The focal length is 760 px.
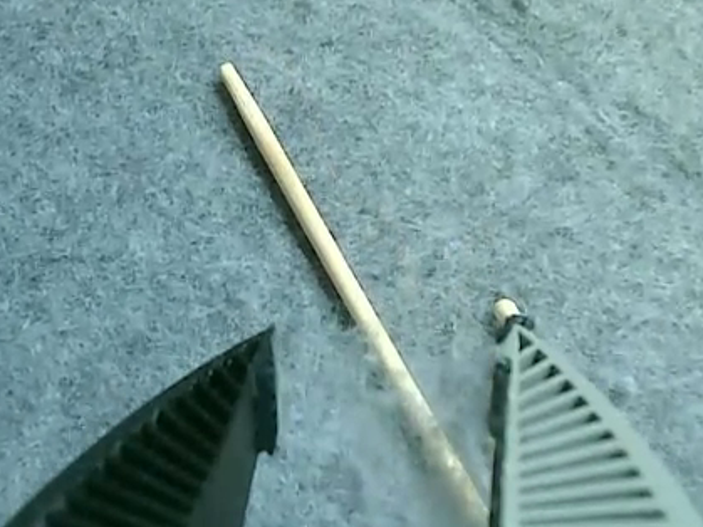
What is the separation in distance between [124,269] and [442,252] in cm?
8.3

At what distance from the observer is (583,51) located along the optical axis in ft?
0.724

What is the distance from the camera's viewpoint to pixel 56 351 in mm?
184

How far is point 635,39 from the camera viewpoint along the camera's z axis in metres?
0.224

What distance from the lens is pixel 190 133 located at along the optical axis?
0.202m

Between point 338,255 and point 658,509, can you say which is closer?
point 658,509

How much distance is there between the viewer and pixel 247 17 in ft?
0.695

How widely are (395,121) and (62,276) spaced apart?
98 mm

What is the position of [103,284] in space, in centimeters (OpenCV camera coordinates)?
(-6.3, 0.5, 19.0)

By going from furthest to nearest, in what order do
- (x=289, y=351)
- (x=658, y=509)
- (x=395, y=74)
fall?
1. (x=395, y=74)
2. (x=289, y=351)
3. (x=658, y=509)

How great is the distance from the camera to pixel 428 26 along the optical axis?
218 millimetres

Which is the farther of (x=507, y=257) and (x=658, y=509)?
(x=507, y=257)

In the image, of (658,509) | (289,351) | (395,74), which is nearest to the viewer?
(658,509)

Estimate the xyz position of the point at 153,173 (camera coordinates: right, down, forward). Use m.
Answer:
(-0.053, -0.024, 0.198)

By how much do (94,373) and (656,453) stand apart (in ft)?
0.459

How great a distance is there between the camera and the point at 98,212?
0.635 ft

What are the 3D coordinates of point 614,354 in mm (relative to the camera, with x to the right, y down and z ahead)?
(67, 23, 200)

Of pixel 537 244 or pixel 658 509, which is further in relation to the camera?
pixel 537 244

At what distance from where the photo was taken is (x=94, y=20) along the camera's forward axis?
0.204 meters

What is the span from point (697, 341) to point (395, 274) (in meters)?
0.079

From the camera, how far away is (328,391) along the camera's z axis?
0.189m

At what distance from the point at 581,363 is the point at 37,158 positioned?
0.494ft

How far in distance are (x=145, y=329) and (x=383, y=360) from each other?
0.061 m
